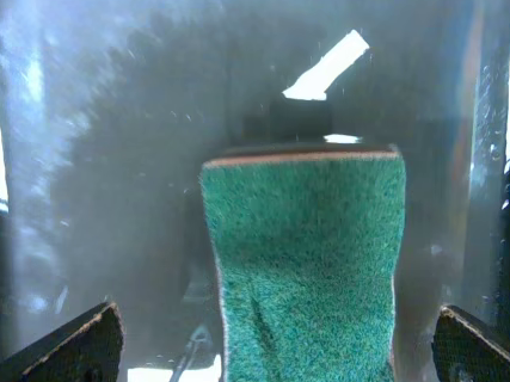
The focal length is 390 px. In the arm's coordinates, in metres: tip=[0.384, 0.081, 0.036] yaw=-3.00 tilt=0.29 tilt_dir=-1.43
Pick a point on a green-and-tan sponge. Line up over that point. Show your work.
Green-and-tan sponge: at (305, 209)
Where the gripper would land: (275, 302)
Offset right in the picture ≈ 0.008 m
Offset up in the picture ≈ 0.026 m
Picture right, in the arm's axes = (cos(yaw), sin(yaw)) = (cos(-3.00), sin(-3.00)) = (-0.990, -0.141)
Picture up, in the arm's axes = (-sin(yaw), cos(yaw)) = (0.141, -0.990)
Move = offset right × picture right + offset up × picture up = 0.008 × (-0.990, -0.141) + 0.026 × (0.141, -0.990) = (-0.004, -0.027) m
Target = tip + move = (0.384, 0.081) + (-0.004, -0.027) = (0.380, 0.054) m
Distance to move = √((-0.004)² + (-0.027)²) = 0.027 m
Already lined up (within 0.02 m)? 0.027 ≥ 0.02, so no
